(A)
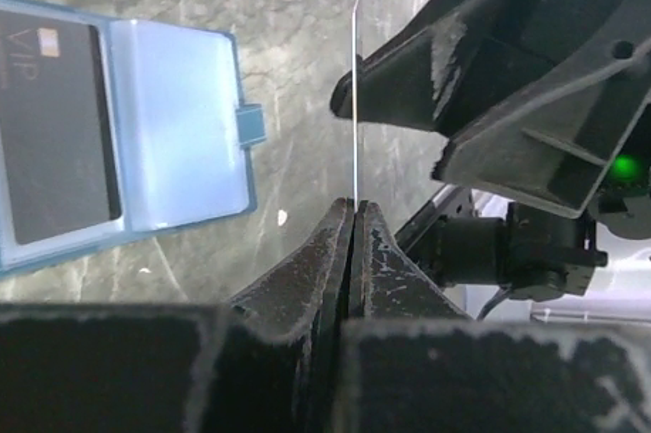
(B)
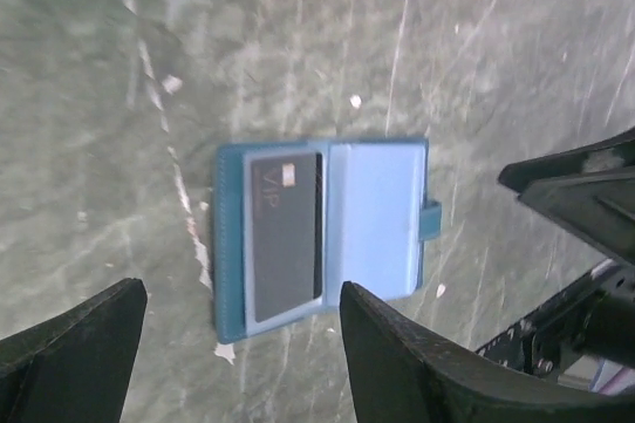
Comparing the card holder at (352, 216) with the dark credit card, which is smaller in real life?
dark credit card

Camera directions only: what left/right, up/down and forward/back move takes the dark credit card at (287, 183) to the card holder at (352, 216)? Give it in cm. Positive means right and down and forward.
[+4.0, +1.6, +2.9]

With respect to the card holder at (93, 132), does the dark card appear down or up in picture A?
up

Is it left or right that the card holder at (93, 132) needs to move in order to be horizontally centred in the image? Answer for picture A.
right

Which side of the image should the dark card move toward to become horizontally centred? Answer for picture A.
right

